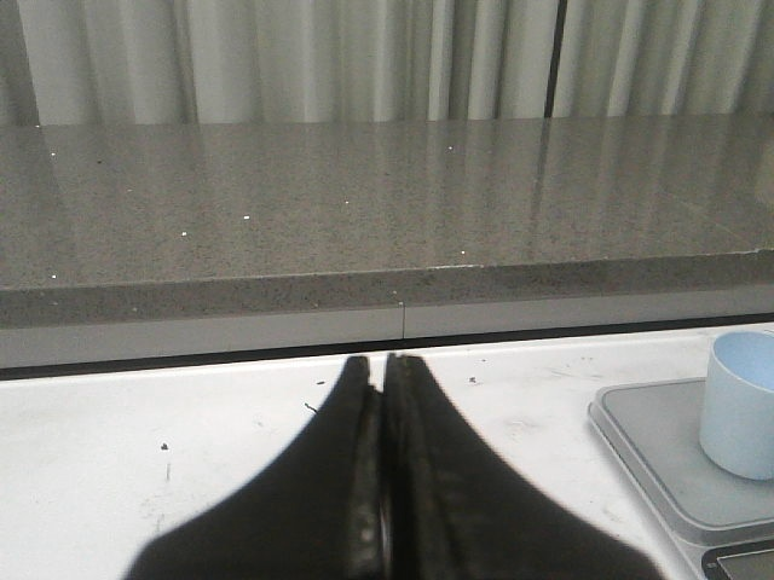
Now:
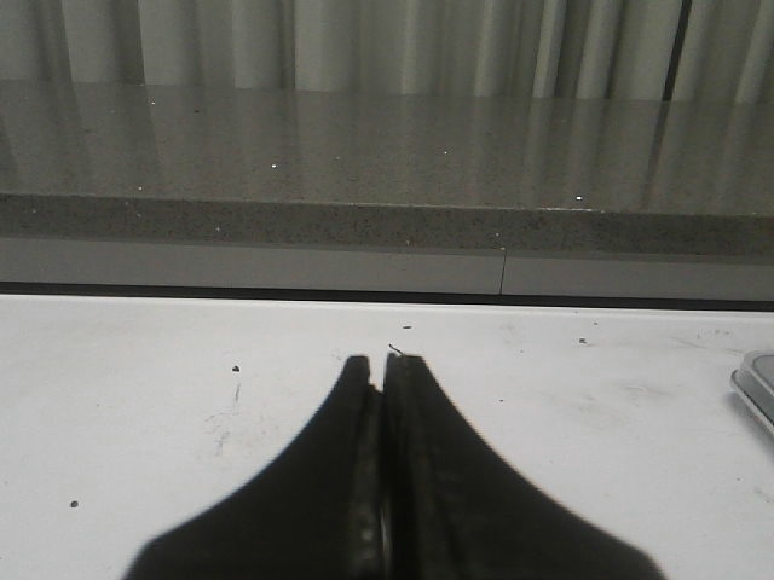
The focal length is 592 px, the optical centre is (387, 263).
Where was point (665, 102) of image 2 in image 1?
[547, 119]
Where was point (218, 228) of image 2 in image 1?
[135, 309]
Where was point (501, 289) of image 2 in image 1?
[403, 334]
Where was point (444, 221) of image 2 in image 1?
[347, 285]
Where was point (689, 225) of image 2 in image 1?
[554, 271]
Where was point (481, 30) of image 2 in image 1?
[376, 62]
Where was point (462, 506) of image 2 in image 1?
on the gripper
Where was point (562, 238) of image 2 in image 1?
[451, 290]
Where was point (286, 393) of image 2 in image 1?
[213, 467]
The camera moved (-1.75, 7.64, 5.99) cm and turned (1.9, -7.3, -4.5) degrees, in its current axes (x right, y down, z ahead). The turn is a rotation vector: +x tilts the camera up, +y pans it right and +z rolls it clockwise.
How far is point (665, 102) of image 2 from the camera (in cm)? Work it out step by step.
Match in image 1: (547, 119)
Lens distortion: small
Without the rotation = (547, 119) rotated by (-1.9, 7.3, 4.5) degrees = (640, 150)
Parallax in y = 150 - 102 = 48 px
Pixels from centre = 150 - 263 = -113 px
Depth = (focal length * move down - pixels from centre * move ahead) / parallax = (592 * 7.64 - (-113) * 5.99) / 48 = (4522.88 - (-676.87)) / 48 = 5199.75 / 48 = 108.3 cm
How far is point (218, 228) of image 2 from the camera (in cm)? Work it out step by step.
Match in image 1: (135, 309)
Lens distortion: small
Without the rotation = (135, 309) rotated by (-1.9, 7.3, 4.5) degrees = (216, 310)
Parallax in y = 310 - 228 = 82 px
Pixels from centre = 310 - 263 = 47 px
Depth = (focal length * move down - pixels from centre * move ahead) / parallax = (592 * 7.64 - 47 * 5.99) / 82 = (4522.88 - 281.53) / 82 = 4241.35 / 82 = 51.7 cm
